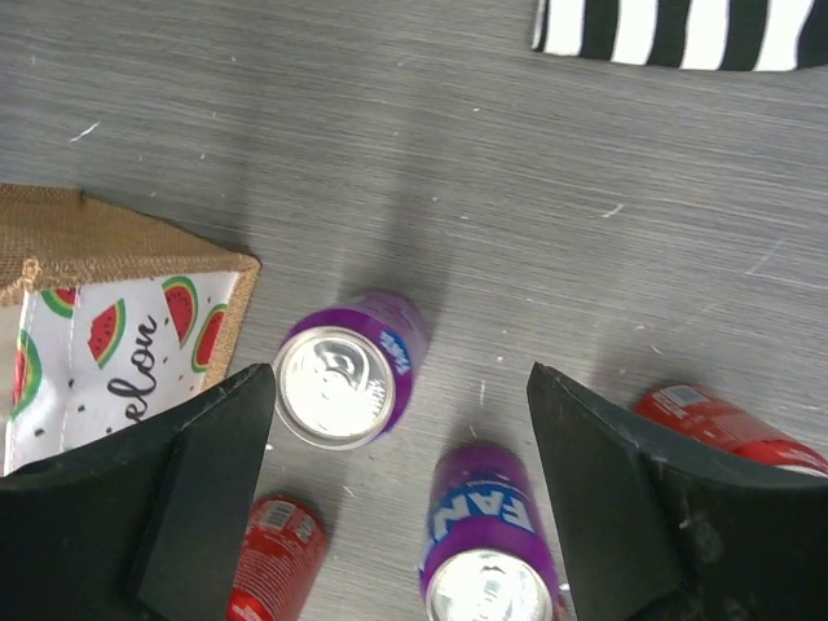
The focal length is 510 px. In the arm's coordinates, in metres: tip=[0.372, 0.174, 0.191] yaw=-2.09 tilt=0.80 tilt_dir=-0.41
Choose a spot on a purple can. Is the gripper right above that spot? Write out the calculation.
Purple can: pixel (346, 365)
Where the gripper would land: (433, 322)
Offset right in the image ≈ -0.031 m
Offset up in the image ≈ -0.008 m
Image right, in the arm's axes = (cos(yaw), sin(yaw)) = (cos(-2.09), sin(-2.09)) = (-0.496, -0.868)
Image up, in the arm's axes = (-sin(yaw), cos(yaw)) = (0.868, -0.496)
Move = offset right * image right + offset up * image up = -0.031 * (-0.496, -0.868) + (-0.008) * (0.868, -0.496) = (0.008, 0.031) m
Goal = tip + move = (0.372, 0.174) + (0.008, 0.031) = (0.380, 0.205) m
Distance to move = sqrt(0.008^2 + 0.031^2) = 0.032 m
Lined up (within 0.02 m)? 0.032 >= 0.02, so no
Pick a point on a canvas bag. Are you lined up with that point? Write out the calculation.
Canvas bag: pixel (122, 307)
Where the gripper would land: (433, 322)
Offset right in the image ≈ -0.137 m
Offset up in the image ≈ 0.015 m
Image right, in the arm's axes = (cos(yaw), sin(yaw)) = (cos(-2.09), sin(-2.09)) = (-0.496, -0.868)
Image up, in the arm's axes = (-sin(yaw), cos(yaw)) = (0.868, -0.496)
Move = offset right * image right + offset up * image up = -0.137 * (-0.496, -0.868) + 0.015 * (0.868, -0.496) = (0.081, 0.111) m
Goal = tip + move = (0.372, 0.174) + (0.081, 0.111) = (0.453, 0.285) m
Distance to move = sqrt(0.081^2 + 0.111^2) = 0.137 m
Lined up (within 0.02 m)? 0.137 >= 0.02, so no
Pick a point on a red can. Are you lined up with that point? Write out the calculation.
Red can: pixel (286, 542)
Where the gripper would land: (433, 322)
Offset right in the image ≈ -0.085 m
Offset up in the image ≈ -0.130 m
Image right, in the arm's axes = (cos(yaw), sin(yaw)) = (cos(-2.09), sin(-2.09)) = (-0.496, -0.868)
Image up, in the arm's axes = (-sin(yaw), cos(yaw)) = (0.868, -0.496)
Move = offset right * image right + offset up * image up = -0.085 * (-0.496, -0.868) + (-0.130) * (0.868, -0.496) = (-0.071, 0.138) m
Goal = tip + move = (0.372, 0.174) + (-0.071, 0.138) = (0.301, 0.312) m
Distance to move = sqrt((-0.071)^2 + 0.138^2) = 0.155 m
Lined up (within 0.02 m)? 0.155 >= 0.02, so no
